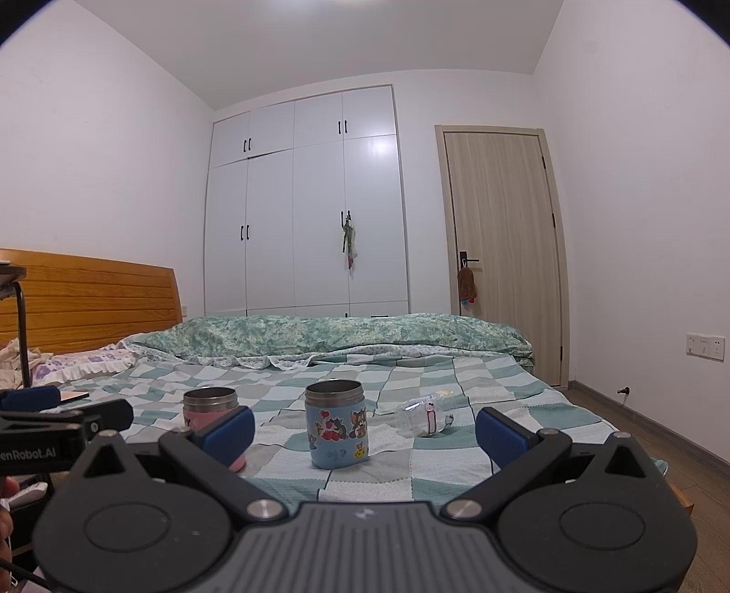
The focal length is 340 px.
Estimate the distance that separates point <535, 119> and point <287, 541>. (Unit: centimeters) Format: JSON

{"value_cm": 306}

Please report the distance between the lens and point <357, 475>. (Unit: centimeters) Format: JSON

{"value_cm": 38}

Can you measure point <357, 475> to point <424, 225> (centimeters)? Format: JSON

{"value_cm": 223}

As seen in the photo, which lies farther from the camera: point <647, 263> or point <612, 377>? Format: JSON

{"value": "point <612, 377>"}

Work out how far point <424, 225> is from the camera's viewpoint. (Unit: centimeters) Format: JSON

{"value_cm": 236}

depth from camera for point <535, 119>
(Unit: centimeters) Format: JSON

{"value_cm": 213}

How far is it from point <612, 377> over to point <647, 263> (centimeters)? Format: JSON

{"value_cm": 75}

